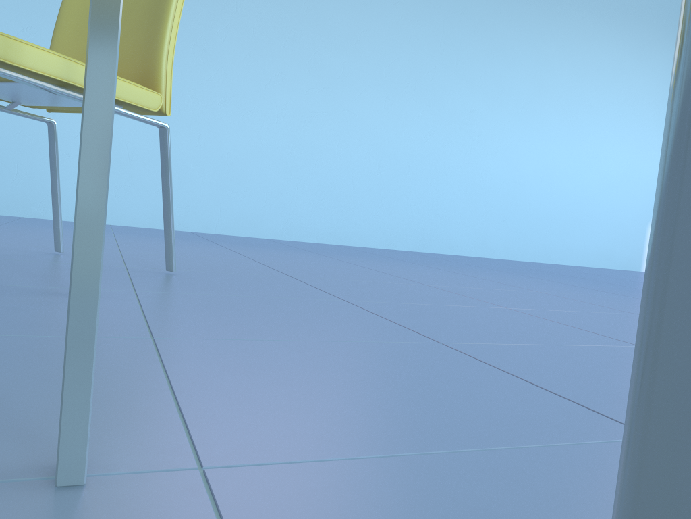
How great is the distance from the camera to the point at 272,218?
3268mm

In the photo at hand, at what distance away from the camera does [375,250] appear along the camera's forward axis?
3.24 m

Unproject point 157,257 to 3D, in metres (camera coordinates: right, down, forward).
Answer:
(-0.51, -0.01, 1.63)

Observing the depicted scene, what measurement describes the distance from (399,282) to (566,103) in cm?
278

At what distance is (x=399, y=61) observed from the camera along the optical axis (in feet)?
11.2

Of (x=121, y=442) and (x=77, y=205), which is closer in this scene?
(x=77, y=205)

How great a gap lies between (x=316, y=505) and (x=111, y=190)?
2928 millimetres

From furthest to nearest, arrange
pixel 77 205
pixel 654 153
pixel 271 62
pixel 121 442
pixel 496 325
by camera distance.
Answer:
pixel 654 153, pixel 271 62, pixel 496 325, pixel 121 442, pixel 77 205

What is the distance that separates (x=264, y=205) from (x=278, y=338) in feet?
8.35

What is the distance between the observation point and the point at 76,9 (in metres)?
1.34

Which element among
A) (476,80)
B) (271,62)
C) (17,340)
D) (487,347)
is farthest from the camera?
(476,80)

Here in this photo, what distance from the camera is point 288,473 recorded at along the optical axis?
0.37 meters

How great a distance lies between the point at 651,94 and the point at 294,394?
4433mm

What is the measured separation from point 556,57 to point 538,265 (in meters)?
1.40

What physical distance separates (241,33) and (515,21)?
1.74 metres

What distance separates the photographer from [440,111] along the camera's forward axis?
11.6 feet

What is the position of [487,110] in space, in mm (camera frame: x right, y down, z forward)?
(864, -905, 3639)

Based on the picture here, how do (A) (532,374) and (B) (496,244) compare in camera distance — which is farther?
(B) (496,244)

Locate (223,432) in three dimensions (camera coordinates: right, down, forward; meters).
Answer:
(-0.09, 0.12, 0.43)

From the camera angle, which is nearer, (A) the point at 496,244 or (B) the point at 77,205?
(B) the point at 77,205

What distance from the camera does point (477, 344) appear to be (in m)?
0.86

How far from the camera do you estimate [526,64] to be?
12.3 feet

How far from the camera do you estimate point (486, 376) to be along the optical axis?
2.22ft
